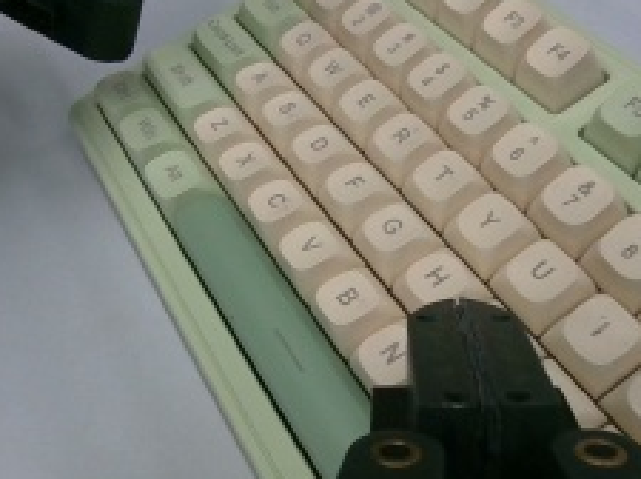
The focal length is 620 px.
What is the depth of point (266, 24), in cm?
20.2
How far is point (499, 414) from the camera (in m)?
0.074
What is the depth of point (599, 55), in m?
0.172
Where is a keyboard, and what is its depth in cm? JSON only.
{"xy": [388, 146], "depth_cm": 16.7}
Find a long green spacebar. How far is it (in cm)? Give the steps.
Position in the image: (309, 383)
Endpoints: (246, 349), (306, 311)
Size in pixels = √((306 - 246)² + (349 - 311)²) = 71 px
Physical size ≈ 1.7 cm
Distance from the camera = focal length × physical size / size in pixels = 620 × 1.7 / 71 = 14.8 cm
